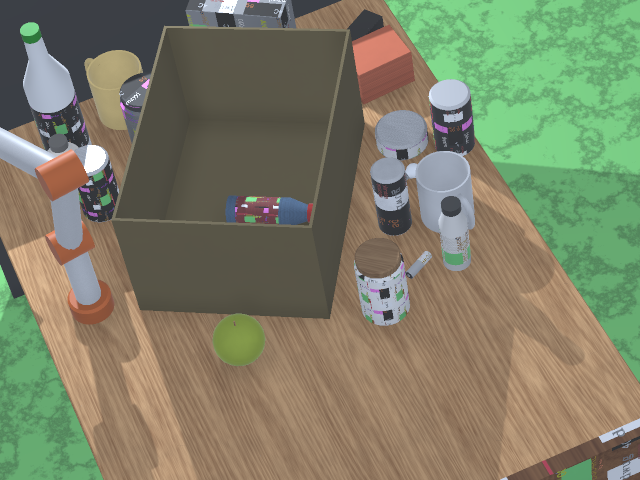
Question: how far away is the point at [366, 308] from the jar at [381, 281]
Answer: 0.3ft

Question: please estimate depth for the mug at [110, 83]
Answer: It's about 11.2ft away.

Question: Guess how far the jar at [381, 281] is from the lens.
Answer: The jar at [381, 281] sits about 9.7ft away.

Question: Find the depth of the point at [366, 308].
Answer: About 10.0ft from the camera.

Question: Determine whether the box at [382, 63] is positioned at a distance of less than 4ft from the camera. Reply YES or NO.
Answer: NO

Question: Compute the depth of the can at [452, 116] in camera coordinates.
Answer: Around 10.4ft.

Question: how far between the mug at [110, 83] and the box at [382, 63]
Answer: My estimate is 1.5ft.

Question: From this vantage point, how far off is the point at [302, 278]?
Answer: It's about 9.9ft away.

